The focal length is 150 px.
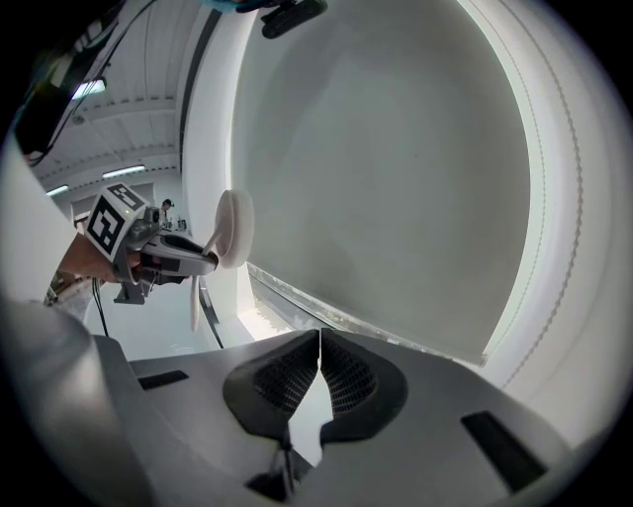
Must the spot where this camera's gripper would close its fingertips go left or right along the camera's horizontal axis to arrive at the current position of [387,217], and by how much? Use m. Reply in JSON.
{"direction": "right", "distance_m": 0.092}

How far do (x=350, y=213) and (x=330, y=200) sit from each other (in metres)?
0.04

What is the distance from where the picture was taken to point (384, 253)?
7.46 inches

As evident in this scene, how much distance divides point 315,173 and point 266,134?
0.21 meters

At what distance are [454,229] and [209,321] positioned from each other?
0.91 meters

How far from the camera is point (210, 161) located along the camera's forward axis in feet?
1.56

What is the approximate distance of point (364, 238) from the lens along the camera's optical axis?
0.666 feet

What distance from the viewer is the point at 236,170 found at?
47.1 centimetres

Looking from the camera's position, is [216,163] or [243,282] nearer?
[216,163]

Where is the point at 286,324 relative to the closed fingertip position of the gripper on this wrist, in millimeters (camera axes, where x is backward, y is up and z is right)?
(-525, -266, -139)

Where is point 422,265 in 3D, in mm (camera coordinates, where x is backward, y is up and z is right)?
(-158, -15, 124)

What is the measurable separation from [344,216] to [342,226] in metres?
0.01

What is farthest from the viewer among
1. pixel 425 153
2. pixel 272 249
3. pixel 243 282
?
pixel 243 282

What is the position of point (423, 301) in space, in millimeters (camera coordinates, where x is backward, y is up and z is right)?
(-163, -61, 134)

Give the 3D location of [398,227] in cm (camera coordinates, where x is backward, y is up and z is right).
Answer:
(-16.7, 3.2, 9.6)

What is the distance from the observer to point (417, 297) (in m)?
0.17

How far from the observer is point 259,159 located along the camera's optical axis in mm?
347

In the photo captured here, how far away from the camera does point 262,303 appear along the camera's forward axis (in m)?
0.79

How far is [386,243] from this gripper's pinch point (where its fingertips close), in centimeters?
13.9

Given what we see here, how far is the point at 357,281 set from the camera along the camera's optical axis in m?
0.23

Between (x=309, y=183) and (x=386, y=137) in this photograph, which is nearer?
(x=386, y=137)

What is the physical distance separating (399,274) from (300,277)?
21.7 centimetres

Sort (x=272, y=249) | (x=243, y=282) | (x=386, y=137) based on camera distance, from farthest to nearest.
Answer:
(x=243, y=282), (x=272, y=249), (x=386, y=137)

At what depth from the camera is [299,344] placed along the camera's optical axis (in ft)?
0.27

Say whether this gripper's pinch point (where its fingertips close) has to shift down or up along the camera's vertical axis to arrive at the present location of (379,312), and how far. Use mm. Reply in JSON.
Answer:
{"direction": "down", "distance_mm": 38}

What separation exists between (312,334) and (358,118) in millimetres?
251

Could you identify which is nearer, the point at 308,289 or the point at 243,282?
the point at 308,289
